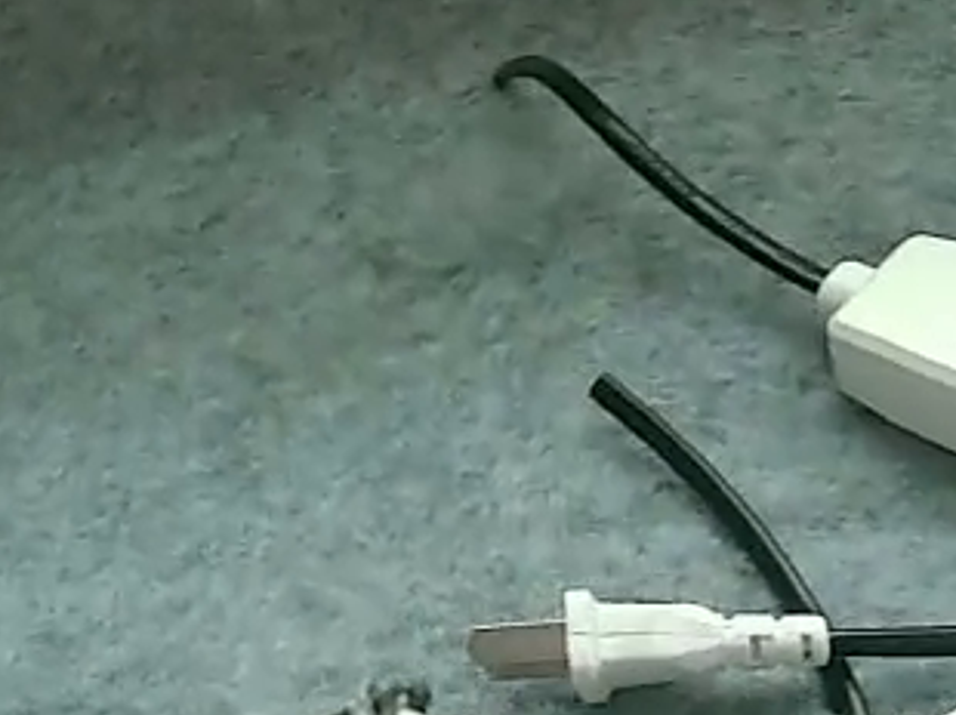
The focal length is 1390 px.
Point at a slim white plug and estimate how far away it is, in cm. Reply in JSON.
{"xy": [605, 642], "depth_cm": 20.5}
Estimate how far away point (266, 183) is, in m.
0.338
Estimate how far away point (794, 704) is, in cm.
21.1
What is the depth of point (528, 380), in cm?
27.1
